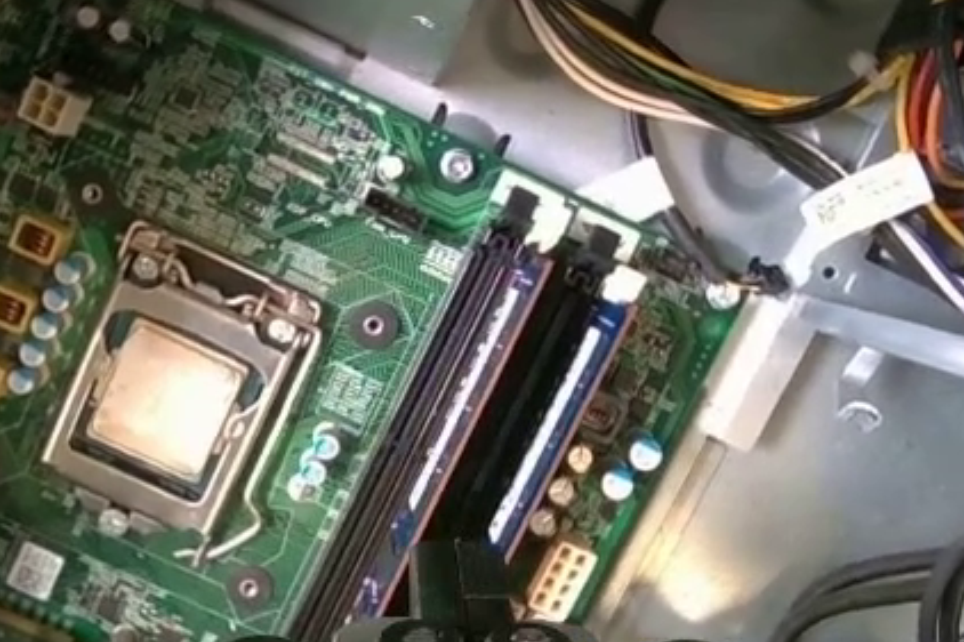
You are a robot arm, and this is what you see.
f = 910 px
Operator: i wonder if the processor socket seen at (202,352) is wider than 30 mm
A) No B) Yes
Robot: B) Yes
Operator: So how far away from us is the motherboard seen at (135,325) in this picture?
A) 127 mm B) 217 mm
Robot: B) 217 mm
